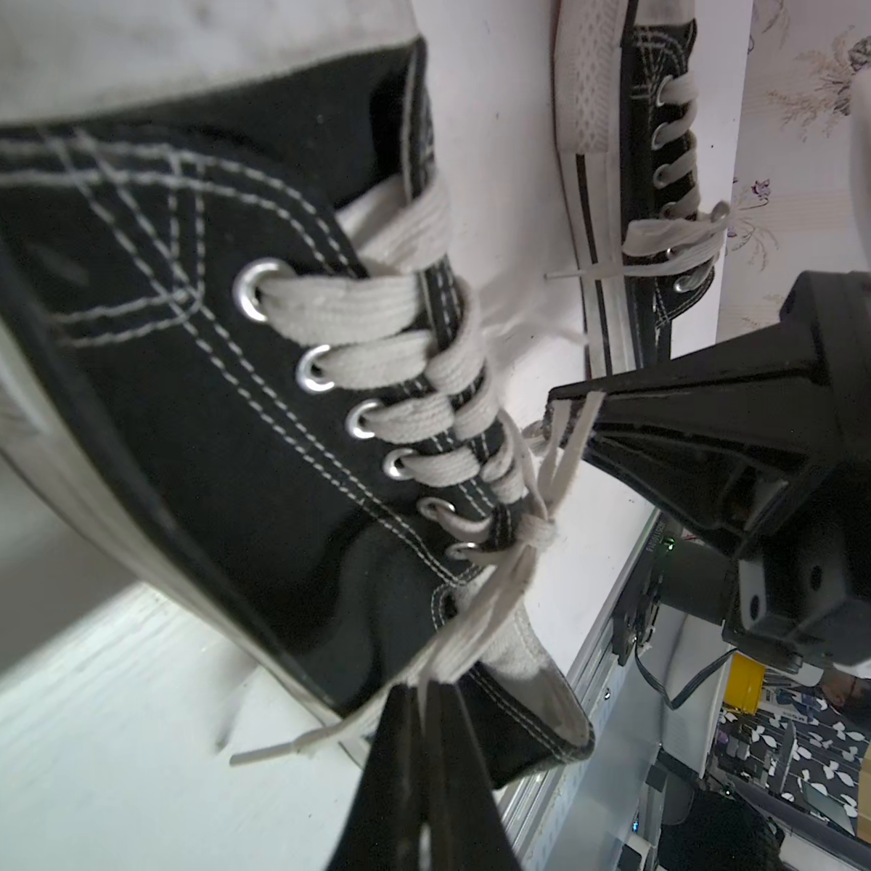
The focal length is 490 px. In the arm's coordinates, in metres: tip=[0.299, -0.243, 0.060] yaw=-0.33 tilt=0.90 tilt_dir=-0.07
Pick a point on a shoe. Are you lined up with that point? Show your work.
Shoe: at (649, 246)
Where the gripper would land if lowered vertically: (341, 645)
Gap right in the picture ≈ 0.155 m
Gap up in the picture ≈ 0.088 m
Picture right, in the arm's axes = (cos(yaw), sin(yaw)) = (cos(-0.33), sin(-0.33)) = (0.946, -0.324)
Picture up, in the arm's axes = (-sin(yaw), cos(yaw)) = (0.324, 0.946)
Move = gap right · picture right + gap up · picture up = 0.155 · (0.946, -0.324) + 0.088 · (0.324, 0.946) = (0.175, 0.033) m
Goal = tip + move = (0.299, -0.243) + (0.175, 0.033) = (0.474, -0.210) m
Length of the move = √(0.175² + 0.033²) = 0.178 m
Lined up (within 0.02 m)? 0.178 ≥ 0.02, so no
